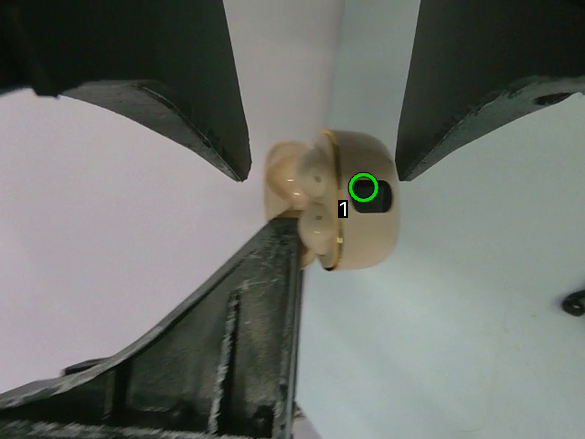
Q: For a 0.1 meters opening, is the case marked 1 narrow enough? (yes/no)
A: Yes.
